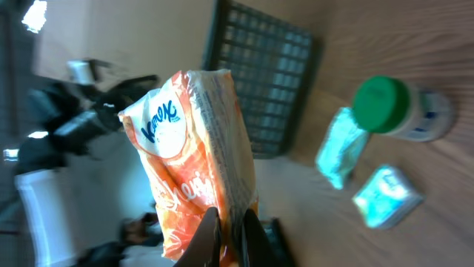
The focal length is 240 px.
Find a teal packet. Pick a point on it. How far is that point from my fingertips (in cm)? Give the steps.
Where the fingertips would meet: at (234, 220), depth ≈ 9.5 cm
Teal packet: at (387, 197), depth ≈ 30.6 cm
Forward = object depth - fingertip depth = 30.6 - 9.5 = 21.1 cm
Right of the fingertips ≈ 19.6 cm
Down from the fingertips ≈ 4.9 cm
Distance = √(forward² + right² + down²) = √(21.1² + 19.6² + 4.9²) = 29.2 cm
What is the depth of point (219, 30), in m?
0.50
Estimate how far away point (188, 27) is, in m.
0.95
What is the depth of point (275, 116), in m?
0.62
